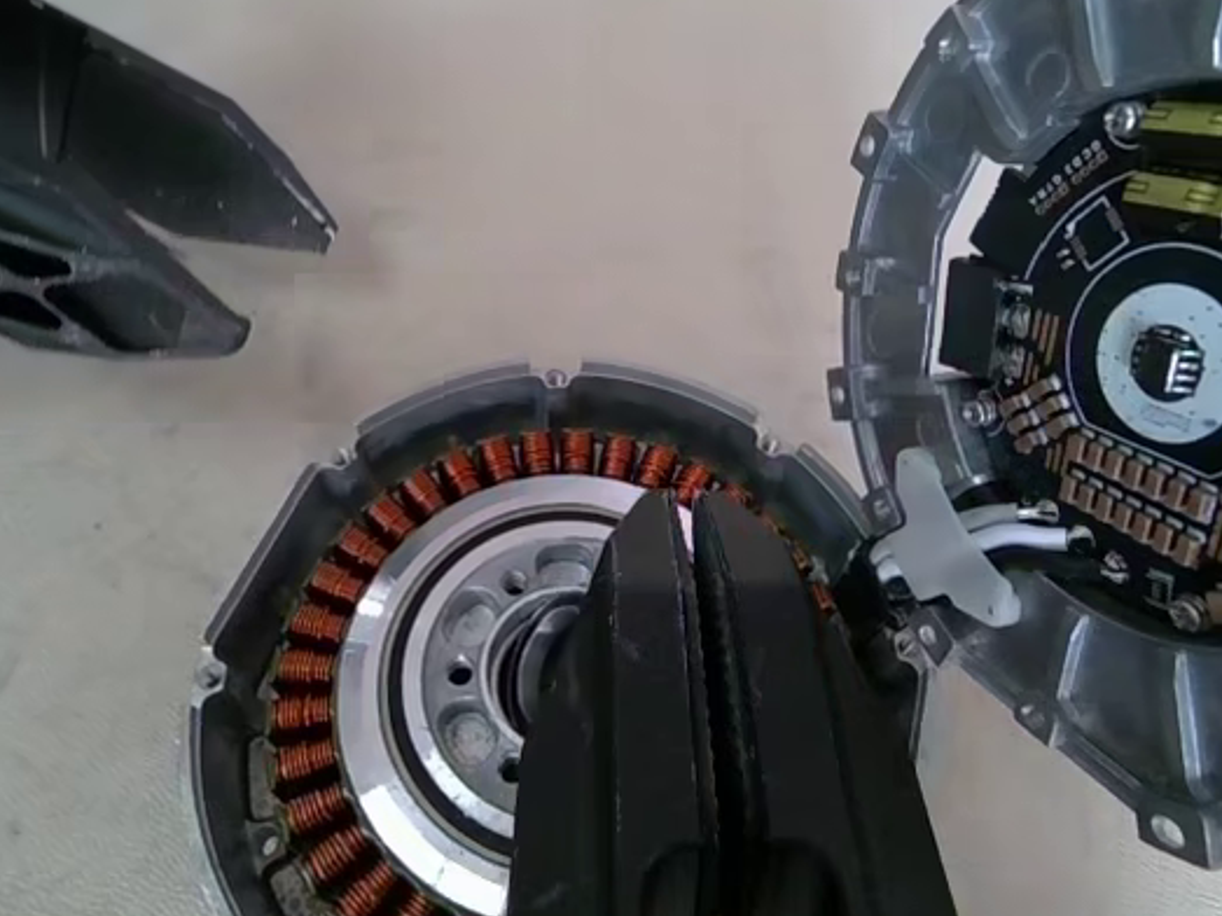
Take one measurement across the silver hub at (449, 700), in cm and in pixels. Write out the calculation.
True span ≈ 5.2 cm
Edge pixels: (397, 865), (519, 480)
Span in the image = √((519 - 397)² + (865 - 480)²) = 404 px
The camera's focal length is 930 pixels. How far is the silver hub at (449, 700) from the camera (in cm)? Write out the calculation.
Depth = focal length · true span / span in the image = 930 · 5.2 / 404 = 12.0 cm
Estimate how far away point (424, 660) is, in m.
0.120
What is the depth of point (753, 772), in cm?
6.1
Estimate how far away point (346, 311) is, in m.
0.178
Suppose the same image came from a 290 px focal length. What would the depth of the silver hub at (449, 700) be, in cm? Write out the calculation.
Depth = focal length · true span / span in the image = 290 · 5.2 / 404 = 3.7 cm
